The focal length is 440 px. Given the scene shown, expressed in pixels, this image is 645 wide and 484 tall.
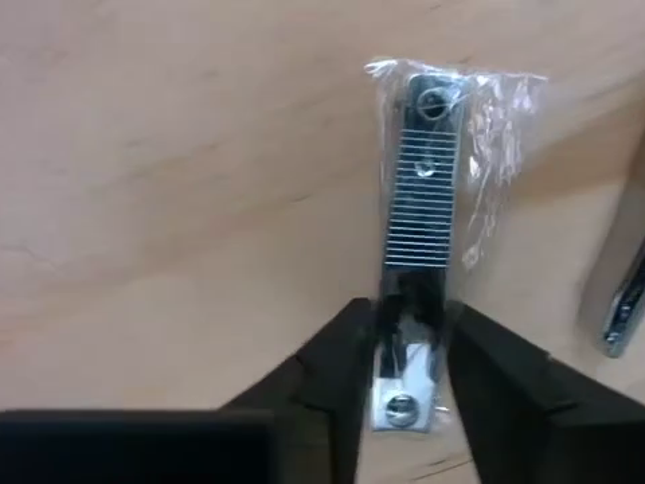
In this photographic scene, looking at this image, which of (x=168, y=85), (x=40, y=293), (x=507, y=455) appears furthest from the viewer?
(x=40, y=293)

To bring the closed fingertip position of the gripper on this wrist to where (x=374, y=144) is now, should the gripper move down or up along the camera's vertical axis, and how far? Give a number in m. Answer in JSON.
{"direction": "up", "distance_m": 0.039}

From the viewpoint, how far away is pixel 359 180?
3.54 inches

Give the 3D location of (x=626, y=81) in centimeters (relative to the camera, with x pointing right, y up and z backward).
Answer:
(5.9, 3.1, -7.9)

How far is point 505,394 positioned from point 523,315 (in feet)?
0.140

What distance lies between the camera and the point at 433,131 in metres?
0.084

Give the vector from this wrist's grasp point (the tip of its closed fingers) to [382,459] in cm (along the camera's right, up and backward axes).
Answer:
(-0.3, -4.3, -1.6)

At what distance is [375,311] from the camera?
0.314ft

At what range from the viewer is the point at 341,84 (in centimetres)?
8.2

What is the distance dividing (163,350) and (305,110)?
0.068 metres

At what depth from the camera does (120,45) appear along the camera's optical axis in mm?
82

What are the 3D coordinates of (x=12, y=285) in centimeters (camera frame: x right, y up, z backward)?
(-7.0, -1.0, -10.5)

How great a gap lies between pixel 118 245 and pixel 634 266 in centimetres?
11.2

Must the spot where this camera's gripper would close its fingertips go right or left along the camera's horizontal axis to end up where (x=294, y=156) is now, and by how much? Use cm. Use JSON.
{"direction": "left", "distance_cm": 2.6}

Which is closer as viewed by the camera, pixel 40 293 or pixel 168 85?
pixel 168 85

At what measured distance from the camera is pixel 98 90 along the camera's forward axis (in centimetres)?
8.6

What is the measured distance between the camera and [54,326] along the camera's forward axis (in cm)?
10.9

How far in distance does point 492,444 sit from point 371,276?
0.043 metres

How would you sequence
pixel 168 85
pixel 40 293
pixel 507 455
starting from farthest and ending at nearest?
pixel 40 293
pixel 168 85
pixel 507 455

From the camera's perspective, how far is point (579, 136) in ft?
0.273

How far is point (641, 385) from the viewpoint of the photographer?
108 millimetres

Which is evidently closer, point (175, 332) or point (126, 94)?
point (126, 94)

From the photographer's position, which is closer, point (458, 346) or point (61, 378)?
point (458, 346)

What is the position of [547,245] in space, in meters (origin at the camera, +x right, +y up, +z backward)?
(0.051, -0.001, -0.093)

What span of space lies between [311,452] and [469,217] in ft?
0.208

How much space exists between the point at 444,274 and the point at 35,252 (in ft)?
0.294

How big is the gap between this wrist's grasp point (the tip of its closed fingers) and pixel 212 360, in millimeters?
49
